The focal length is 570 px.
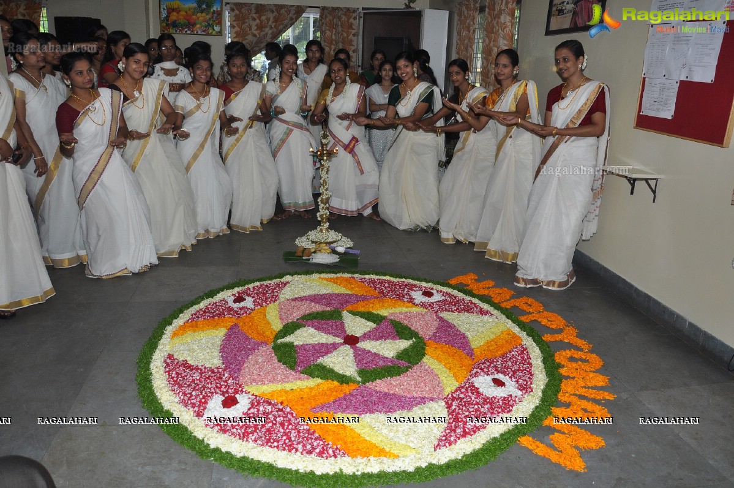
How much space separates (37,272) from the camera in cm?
389

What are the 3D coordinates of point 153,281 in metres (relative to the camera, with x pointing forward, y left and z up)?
(4.40, 1.65, -0.29)

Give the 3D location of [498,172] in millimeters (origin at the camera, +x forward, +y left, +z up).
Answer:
(5129, -1181, 646)

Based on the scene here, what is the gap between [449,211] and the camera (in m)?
5.62

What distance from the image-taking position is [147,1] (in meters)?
8.85

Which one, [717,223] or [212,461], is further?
[717,223]

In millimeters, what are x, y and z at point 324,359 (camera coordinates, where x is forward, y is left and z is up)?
(3232, 244, -658)

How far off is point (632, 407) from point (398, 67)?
3.87m

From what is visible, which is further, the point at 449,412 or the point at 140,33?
the point at 140,33

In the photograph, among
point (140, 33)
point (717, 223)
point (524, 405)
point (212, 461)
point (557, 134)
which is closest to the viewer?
point (212, 461)

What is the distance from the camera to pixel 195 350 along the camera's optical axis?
331 centimetres

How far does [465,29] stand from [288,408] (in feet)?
21.7

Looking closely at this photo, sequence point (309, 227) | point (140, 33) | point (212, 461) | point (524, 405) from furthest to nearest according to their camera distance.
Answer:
1. point (140, 33)
2. point (309, 227)
3. point (524, 405)
4. point (212, 461)

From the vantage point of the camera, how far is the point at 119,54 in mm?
5594

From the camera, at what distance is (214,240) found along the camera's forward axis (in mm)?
5488

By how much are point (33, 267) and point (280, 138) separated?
3.00m

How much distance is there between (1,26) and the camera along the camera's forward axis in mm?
4648

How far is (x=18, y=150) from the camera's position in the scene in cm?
383

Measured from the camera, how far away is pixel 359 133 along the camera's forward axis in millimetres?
6281

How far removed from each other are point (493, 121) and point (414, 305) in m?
2.37

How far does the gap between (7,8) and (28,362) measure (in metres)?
8.32

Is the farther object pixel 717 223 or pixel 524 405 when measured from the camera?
pixel 717 223

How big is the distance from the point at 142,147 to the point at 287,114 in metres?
1.81
